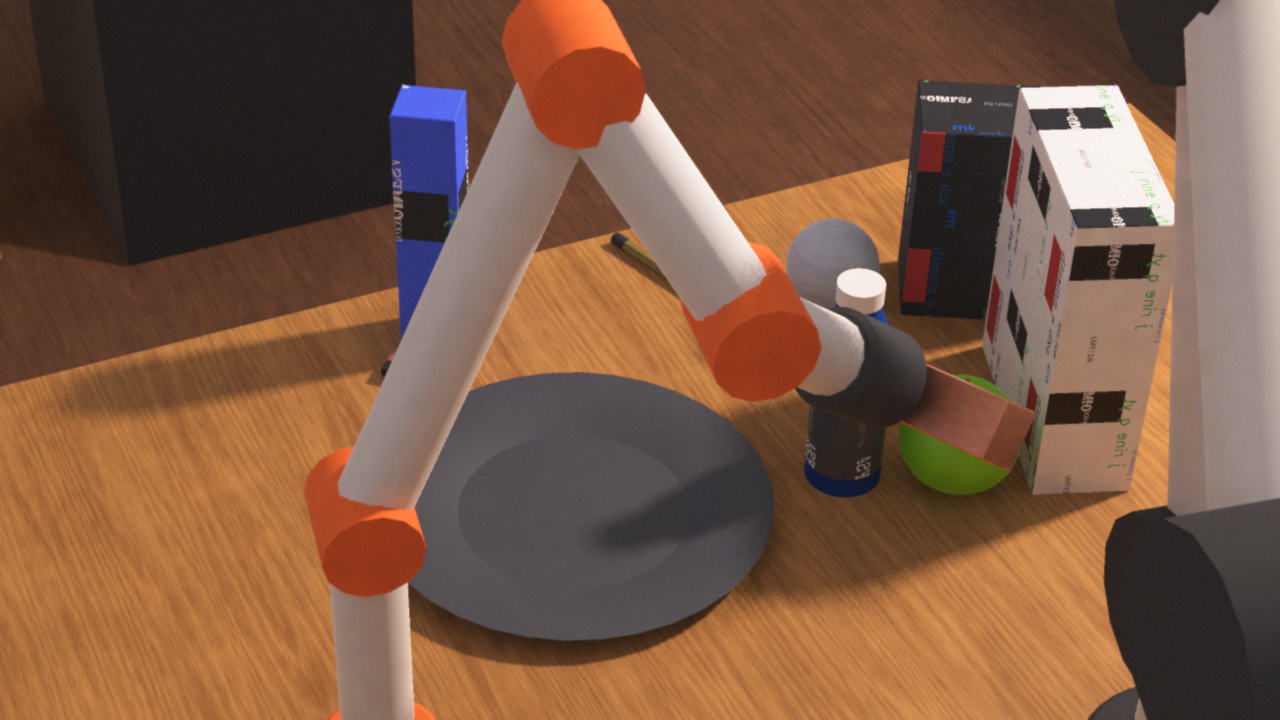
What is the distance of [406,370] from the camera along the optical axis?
112.0 cm

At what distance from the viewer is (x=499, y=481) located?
1502 millimetres

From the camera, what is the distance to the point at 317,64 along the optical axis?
3.06 metres

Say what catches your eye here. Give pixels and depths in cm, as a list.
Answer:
- ball (828, 258): 161.6 cm
- box (425, 182): 152.7 cm

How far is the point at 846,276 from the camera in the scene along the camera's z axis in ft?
4.70

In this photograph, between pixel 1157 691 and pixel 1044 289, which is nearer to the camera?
pixel 1157 691

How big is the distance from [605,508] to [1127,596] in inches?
25.41

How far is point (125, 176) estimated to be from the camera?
303.4 centimetres

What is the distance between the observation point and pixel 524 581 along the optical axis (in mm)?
1429

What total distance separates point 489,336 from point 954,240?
58.6cm

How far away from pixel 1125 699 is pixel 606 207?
6.586 ft

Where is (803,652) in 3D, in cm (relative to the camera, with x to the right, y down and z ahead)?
(9.8, 17.6, 139.2)

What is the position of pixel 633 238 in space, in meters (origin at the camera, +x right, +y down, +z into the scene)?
(-0.005, -0.091, 1.727)

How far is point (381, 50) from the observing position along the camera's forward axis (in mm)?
3094

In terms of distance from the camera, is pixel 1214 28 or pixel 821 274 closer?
pixel 1214 28

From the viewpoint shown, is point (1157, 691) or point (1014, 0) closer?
point (1157, 691)

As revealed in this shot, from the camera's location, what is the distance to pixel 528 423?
1542mm

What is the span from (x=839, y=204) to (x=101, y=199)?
1684 millimetres
